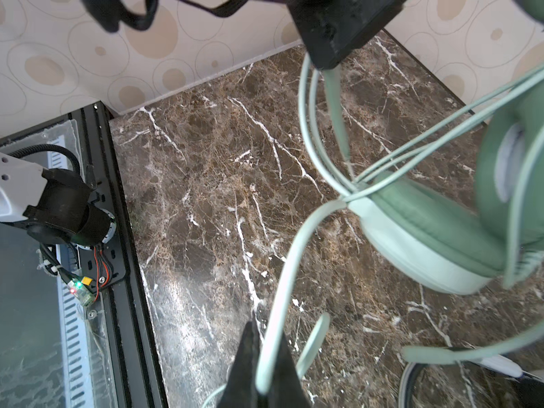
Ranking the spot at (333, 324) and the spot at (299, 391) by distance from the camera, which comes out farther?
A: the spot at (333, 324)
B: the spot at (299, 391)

A

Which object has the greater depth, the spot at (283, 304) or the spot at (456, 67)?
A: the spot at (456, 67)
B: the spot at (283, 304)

A

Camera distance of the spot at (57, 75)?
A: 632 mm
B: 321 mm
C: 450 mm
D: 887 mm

C

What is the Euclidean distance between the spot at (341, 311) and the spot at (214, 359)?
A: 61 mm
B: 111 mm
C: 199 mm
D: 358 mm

C

